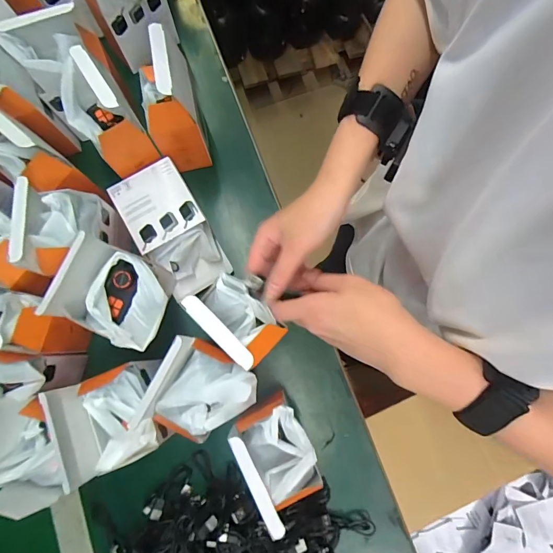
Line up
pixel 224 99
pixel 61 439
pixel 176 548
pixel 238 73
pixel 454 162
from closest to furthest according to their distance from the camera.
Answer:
pixel 454 162, pixel 61 439, pixel 176 548, pixel 224 99, pixel 238 73

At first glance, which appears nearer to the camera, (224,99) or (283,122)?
(224,99)

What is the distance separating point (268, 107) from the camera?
55.75 inches

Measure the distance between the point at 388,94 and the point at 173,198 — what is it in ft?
1.024

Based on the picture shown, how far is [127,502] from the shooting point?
1.604 feet

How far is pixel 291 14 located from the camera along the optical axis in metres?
1.130

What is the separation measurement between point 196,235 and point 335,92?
119.9 cm

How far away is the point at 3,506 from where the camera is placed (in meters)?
0.364

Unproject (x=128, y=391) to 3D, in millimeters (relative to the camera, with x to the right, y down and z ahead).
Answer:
(-168, 130, 415)

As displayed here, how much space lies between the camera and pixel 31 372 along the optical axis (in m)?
0.389

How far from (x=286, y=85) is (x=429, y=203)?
1.332 metres

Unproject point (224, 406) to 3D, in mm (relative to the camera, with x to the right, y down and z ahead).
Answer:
(-54, 136, 381)

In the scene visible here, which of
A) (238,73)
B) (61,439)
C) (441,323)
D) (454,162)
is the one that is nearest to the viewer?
(454,162)

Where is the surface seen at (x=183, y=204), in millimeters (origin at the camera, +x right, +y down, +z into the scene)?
(-129, -100, 506)

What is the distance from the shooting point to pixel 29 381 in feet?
1.239

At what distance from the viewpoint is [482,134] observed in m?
0.218

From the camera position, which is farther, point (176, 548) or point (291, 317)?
point (176, 548)

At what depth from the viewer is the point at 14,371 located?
1.256 feet

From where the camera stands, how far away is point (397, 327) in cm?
27.4

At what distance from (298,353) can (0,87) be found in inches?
19.70

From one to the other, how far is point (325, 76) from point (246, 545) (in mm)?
1476

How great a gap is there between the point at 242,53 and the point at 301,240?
1182mm
